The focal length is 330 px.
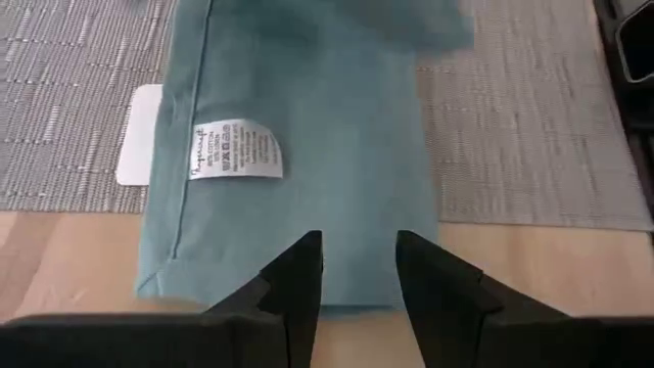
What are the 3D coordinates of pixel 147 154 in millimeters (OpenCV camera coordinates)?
(-83, -15, 151)

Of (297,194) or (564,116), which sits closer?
(297,194)

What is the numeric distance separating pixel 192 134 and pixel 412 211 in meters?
0.101

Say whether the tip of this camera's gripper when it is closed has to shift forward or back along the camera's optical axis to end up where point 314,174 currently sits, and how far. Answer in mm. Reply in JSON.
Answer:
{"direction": "forward", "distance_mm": 33}

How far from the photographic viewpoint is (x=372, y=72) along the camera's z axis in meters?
0.164

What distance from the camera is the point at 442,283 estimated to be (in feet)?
0.238

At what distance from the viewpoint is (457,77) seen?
0.184m

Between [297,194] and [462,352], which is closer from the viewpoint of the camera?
[462,352]

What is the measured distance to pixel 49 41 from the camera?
16.3cm

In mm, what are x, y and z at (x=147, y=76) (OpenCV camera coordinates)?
(-91, -55, 163)

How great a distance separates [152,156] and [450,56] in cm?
16.5

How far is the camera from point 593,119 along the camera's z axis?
0.185m

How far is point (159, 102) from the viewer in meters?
0.159

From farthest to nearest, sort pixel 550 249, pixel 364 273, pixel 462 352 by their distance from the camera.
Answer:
pixel 550 249
pixel 364 273
pixel 462 352

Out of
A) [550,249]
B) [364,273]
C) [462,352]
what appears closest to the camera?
[462,352]

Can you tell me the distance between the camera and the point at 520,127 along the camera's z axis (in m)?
0.178

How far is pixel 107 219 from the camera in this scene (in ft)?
0.458

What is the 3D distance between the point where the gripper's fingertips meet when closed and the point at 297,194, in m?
0.041

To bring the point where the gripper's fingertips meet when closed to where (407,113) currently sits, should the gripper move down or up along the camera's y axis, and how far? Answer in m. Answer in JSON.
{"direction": "up", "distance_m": 0.054}

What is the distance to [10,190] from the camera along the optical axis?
13.9 centimetres

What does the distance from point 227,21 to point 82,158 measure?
95 mm

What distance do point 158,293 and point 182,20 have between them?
0.135 m

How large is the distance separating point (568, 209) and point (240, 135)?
164 mm

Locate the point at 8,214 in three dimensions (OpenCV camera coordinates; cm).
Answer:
(-13.3, 1.1, 13.6)

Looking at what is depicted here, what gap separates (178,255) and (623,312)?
198mm

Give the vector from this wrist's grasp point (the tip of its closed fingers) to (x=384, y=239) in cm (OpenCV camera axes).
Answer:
(1.2, 0.2, 2.4)

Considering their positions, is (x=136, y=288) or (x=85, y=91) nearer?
(x=136, y=288)
